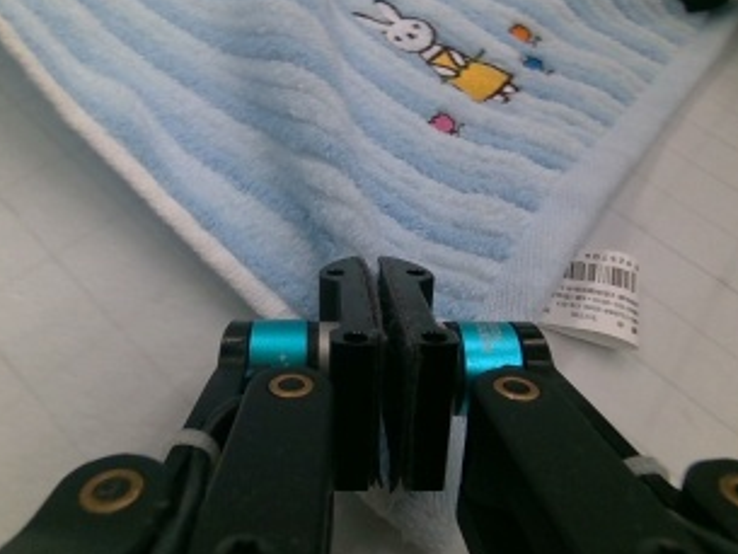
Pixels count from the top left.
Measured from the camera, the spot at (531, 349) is 8.1 centimetres away.
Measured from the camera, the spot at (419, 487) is 8.0 centimetres away.
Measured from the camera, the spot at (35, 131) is 12.8 centimetres away.
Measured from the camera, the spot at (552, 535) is 5.2 centimetres away.
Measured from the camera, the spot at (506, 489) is 6.3 centimetres away.
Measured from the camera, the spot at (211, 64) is 13.6 centimetres away.
